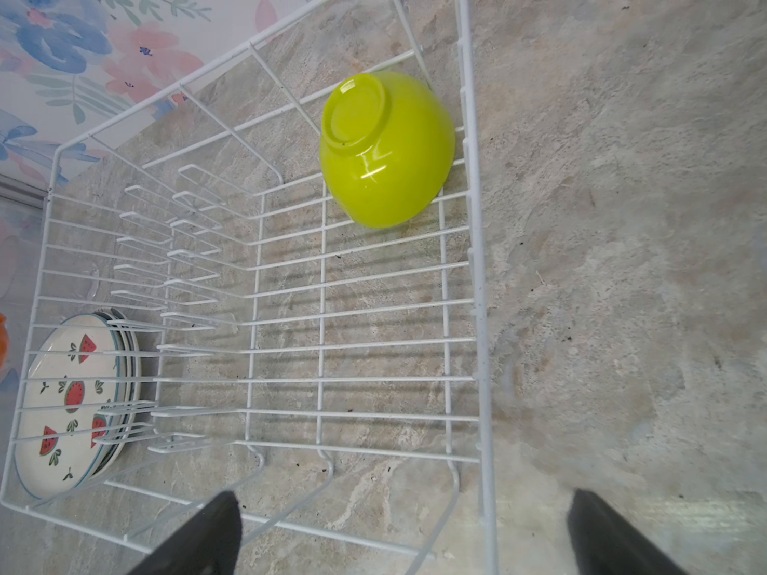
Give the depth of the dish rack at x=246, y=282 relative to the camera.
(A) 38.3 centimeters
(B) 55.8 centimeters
(A) 38.3 centimeters

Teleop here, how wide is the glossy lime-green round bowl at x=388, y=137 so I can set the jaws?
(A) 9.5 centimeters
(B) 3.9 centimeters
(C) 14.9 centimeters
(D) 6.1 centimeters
(A) 9.5 centimeters

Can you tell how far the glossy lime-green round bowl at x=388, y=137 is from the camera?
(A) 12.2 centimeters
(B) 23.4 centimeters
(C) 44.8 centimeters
(B) 23.4 centimeters

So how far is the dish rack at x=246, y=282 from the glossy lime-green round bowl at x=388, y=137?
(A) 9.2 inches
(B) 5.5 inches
(A) 9.2 inches

